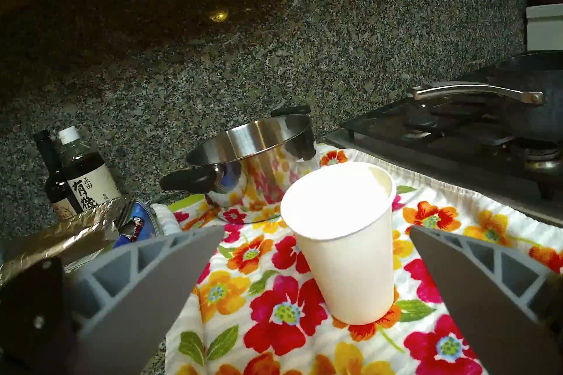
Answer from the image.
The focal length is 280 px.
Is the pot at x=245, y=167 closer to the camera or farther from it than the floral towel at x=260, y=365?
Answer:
farther
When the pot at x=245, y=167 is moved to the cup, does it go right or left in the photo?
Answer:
right
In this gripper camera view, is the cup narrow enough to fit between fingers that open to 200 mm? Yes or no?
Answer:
yes
